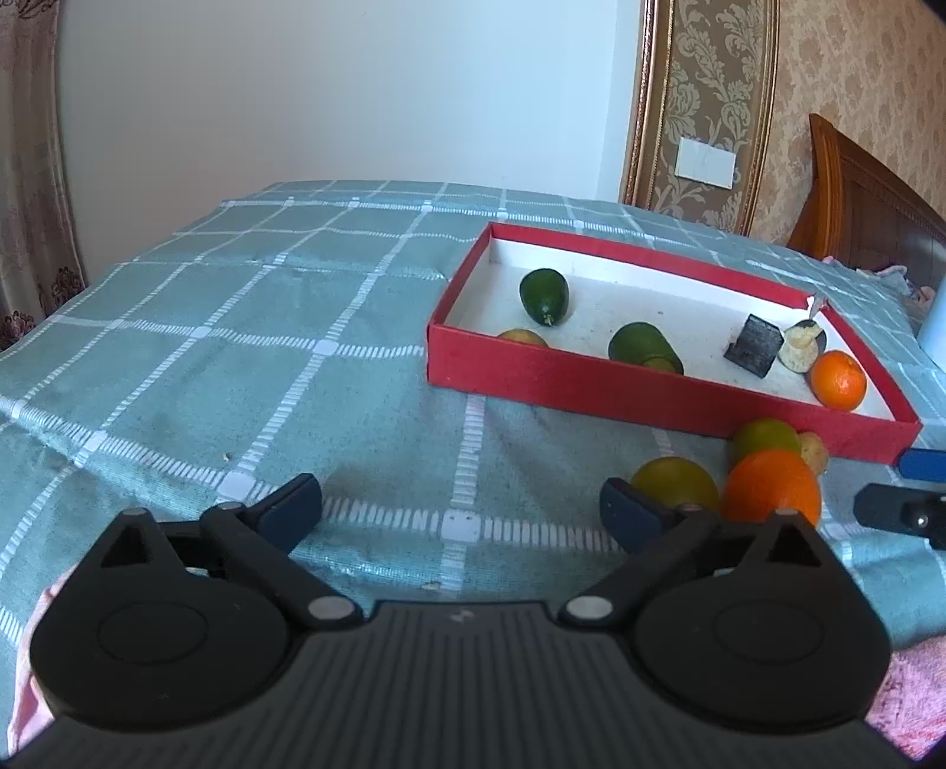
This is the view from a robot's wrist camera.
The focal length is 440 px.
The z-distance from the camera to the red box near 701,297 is 0.33 m.
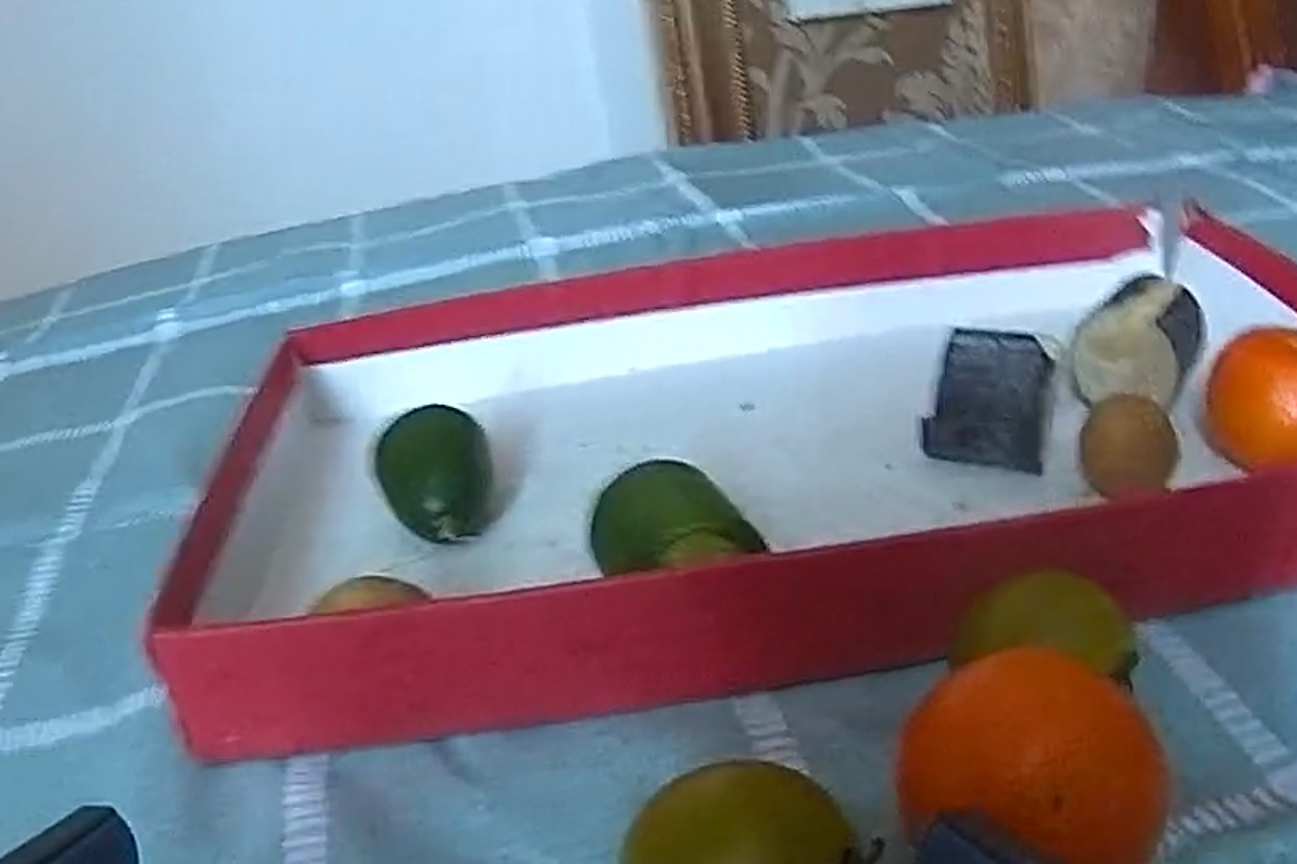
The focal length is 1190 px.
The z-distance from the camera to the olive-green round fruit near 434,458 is 0.30 m.
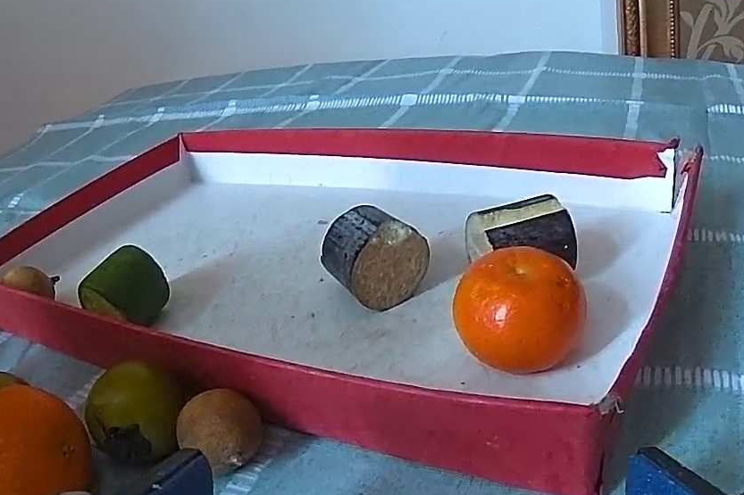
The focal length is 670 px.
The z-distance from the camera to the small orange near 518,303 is 0.21 m.
